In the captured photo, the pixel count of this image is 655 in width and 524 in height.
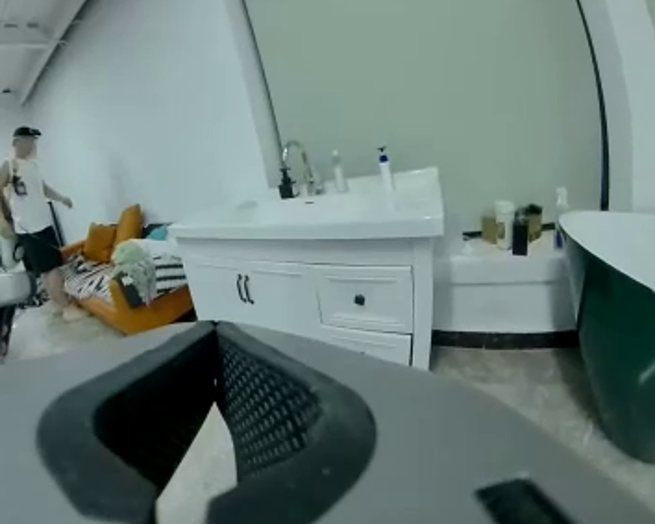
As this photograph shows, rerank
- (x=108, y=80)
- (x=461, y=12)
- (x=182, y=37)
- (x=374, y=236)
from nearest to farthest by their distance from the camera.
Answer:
(x=374, y=236), (x=461, y=12), (x=182, y=37), (x=108, y=80)

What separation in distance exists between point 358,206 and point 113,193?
7.041 ft

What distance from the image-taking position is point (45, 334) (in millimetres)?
1480

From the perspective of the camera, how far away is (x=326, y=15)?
1.028m

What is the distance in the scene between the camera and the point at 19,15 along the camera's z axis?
762 millimetres

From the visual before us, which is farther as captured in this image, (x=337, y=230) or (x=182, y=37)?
(x=182, y=37)

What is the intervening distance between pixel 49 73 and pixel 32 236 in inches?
86.64

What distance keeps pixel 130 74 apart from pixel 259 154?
4.032ft

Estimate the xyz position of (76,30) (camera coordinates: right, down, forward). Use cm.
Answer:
(-212.4, -203.1, 121.8)

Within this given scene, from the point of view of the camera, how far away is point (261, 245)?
94.1 centimetres

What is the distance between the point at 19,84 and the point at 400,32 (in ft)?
15.192

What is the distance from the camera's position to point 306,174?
3.884ft

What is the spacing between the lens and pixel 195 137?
1354 mm

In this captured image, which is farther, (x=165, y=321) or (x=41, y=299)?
(x=41, y=299)

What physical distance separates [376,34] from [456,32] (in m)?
0.344

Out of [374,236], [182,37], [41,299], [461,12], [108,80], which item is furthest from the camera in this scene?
[41,299]

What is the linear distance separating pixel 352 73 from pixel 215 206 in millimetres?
1035

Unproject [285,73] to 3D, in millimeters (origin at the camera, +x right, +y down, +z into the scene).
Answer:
(-156, -951, 1215)

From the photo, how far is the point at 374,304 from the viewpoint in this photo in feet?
2.941

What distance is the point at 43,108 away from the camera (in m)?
1.843

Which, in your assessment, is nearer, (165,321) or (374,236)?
(374,236)

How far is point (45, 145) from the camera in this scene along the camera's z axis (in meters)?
2.114

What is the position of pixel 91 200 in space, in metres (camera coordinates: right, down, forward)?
(-2.297, -0.499, 2.055)
